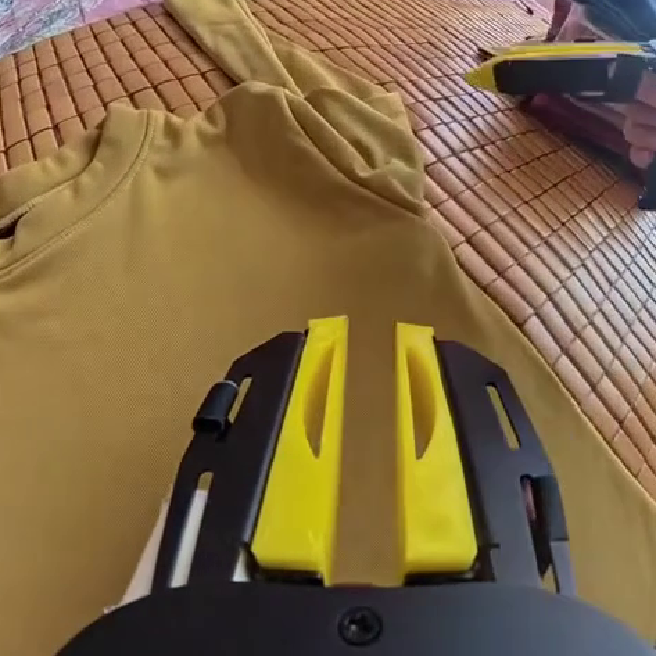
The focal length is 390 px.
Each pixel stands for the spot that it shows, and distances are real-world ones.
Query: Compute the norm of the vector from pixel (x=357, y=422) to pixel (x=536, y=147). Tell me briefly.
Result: ~37.8 cm
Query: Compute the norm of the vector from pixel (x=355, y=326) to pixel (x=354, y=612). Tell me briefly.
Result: ~18.6 cm
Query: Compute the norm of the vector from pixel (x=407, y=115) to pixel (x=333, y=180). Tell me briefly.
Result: ~14.4 cm
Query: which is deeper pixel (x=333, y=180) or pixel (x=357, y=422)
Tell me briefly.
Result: Pixel (x=333, y=180) is further away.
